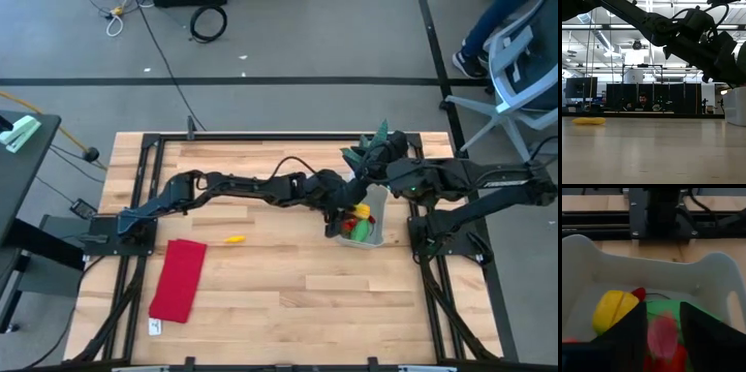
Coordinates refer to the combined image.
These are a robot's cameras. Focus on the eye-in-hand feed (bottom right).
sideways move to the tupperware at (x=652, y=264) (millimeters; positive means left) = 5
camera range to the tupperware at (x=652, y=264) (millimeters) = 212
